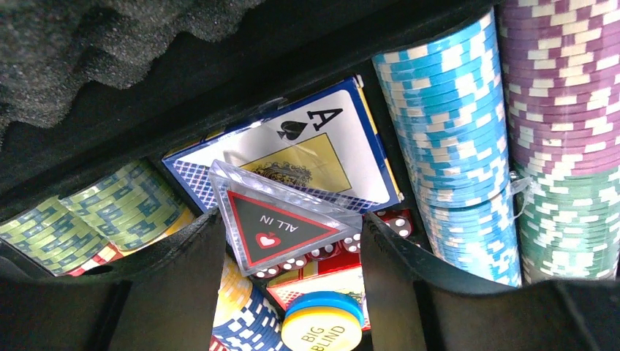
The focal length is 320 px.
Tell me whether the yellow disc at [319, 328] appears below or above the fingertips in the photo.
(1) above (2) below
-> 2
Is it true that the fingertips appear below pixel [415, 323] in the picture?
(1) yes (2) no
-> 2
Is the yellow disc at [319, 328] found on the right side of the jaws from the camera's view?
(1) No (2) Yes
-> 2
